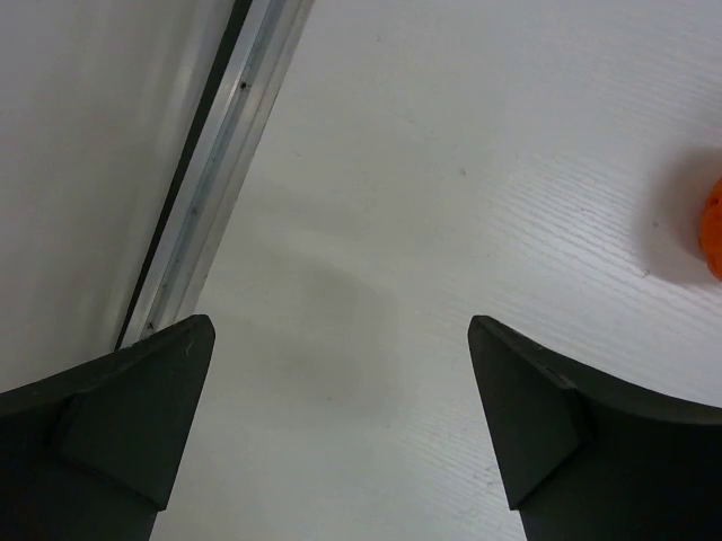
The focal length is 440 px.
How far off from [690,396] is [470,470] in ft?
0.386

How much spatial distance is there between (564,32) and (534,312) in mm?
136

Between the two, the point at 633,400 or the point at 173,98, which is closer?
the point at 633,400

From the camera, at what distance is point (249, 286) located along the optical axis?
23.3 cm

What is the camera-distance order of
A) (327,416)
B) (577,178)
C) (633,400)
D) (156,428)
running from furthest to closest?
(327,416)
(577,178)
(156,428)
(633,400)

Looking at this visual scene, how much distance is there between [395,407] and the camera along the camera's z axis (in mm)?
235

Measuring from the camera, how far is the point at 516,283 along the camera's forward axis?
22.2 cm

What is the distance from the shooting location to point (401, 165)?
0.219m

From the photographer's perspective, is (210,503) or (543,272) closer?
(543,272)

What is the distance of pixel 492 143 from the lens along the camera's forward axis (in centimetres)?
21.5

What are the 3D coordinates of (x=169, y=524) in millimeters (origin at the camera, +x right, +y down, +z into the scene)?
(-107, 145, 255)

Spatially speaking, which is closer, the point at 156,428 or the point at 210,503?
the point at 156,428

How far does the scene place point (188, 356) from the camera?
133mm

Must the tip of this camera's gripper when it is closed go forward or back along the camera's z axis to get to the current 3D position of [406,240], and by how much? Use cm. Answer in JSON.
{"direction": "forward", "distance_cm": 7.4}

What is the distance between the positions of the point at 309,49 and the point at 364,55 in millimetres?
28

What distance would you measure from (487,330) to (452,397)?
0.113 m

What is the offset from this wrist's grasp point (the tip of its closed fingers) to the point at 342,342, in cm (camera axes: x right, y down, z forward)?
(-0.1, 1.8, 8.3)

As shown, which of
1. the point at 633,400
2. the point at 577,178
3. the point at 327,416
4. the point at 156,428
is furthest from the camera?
the point at 327,416

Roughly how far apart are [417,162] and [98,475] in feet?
0.601

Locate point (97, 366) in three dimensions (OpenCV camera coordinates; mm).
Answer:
(-57, 20, 98)

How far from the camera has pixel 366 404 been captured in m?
0.236

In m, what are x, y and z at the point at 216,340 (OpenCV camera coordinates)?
(-0.074, 0.035, 0.239)

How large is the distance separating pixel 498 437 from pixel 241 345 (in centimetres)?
15.3

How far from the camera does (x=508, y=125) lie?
21.3 cm

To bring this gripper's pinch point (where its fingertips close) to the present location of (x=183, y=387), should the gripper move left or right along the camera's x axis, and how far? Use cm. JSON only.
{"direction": "left", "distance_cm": 4.5}

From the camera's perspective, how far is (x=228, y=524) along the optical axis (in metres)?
0.253

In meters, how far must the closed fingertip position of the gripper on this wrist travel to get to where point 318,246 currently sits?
0.086
